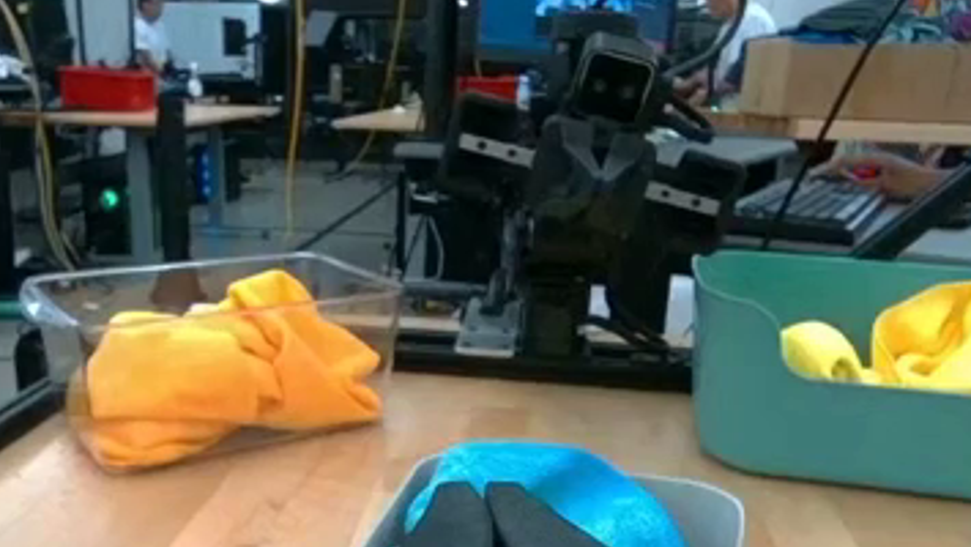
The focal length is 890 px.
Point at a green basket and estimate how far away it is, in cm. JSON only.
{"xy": [945, 444], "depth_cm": 51.8}
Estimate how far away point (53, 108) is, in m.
4.576
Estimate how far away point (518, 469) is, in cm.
36.9
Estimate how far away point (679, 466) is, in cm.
59.6
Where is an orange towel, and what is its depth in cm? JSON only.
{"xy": [220, 367], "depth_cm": 57.3}
